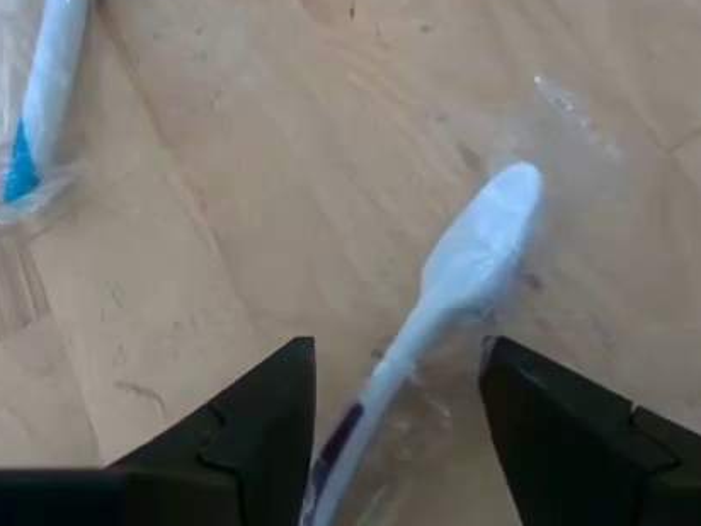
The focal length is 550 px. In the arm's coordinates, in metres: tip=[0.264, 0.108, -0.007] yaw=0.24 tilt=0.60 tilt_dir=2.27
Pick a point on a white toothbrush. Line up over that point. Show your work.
White toothbrush: pixel (58, 46)
Going straight down, the gripper lands at: (399, 355)
Gap right in the picture ~ -0.084 m
Gap up in the picture ~ 0.076 m
Picture right, in the arm's axes = (cos(yaw), sin(yaw)) = (cos(0.24), sin(0.24)) = (0.971, 0.238)
Picture up, in the arm's axes = (-sin(yaw), cos(yaw)) = (-0.238, 0.971)
Move = gap right * picture right + gap up * picture up = -0.084 * (0.971, 0.238) + 0.076 * (-0.238, 0.971) = (-0.100, 0.054) m
New position = tip + move = (0.264, 0.108) + (-0.100, 0.054) = (0.164, 0.162) m
Length of the move = sqrt((-0.100)**2 + 0.054**2) = 0.114 m
Already lined up (within 0.02 m)? 0.114 >= 0.02, so no
